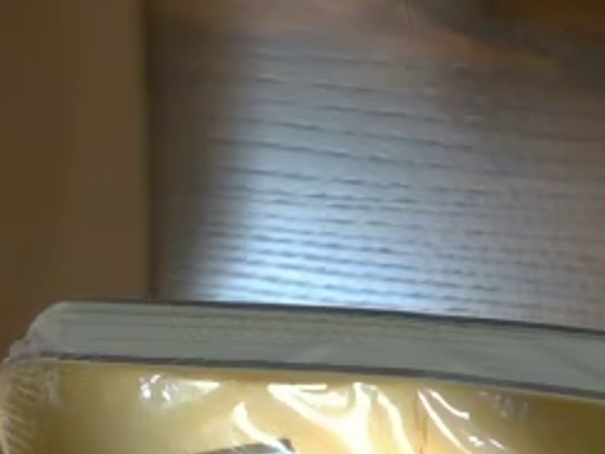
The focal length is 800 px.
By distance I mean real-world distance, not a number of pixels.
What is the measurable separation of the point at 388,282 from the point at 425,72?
5.6 centimetres

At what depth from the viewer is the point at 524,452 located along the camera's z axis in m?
0.07

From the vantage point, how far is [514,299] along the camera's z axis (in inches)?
8.14

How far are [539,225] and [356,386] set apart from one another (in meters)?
0.14

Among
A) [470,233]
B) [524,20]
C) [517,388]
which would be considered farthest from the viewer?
[470,233]

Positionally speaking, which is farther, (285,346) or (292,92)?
(292,92)

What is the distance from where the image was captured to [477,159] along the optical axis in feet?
0.64

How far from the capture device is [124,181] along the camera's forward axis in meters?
0.21

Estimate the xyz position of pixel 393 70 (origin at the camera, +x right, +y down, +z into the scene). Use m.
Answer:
(0.022, -0.037, 0.193)

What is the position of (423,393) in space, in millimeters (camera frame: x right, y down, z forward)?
(11, 15, 70)

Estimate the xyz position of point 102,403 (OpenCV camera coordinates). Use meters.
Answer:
(-0.018, 0.016, 0.075)

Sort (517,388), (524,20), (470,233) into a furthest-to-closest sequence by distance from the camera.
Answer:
(470,233) > (524,20) > (517,388)

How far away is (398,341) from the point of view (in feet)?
0.24

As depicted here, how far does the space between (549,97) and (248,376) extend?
0.14 meters

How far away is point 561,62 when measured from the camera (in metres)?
0.18

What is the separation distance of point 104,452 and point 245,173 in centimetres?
13.9

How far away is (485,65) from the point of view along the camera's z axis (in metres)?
0.19

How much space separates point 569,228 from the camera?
0.646 ft

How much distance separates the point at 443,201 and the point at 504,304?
0.03m

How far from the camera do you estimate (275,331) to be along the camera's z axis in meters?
0.07

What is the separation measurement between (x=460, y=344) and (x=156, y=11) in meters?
0.15

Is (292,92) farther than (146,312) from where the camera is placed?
Yes

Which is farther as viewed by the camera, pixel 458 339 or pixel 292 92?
pixel 292 92
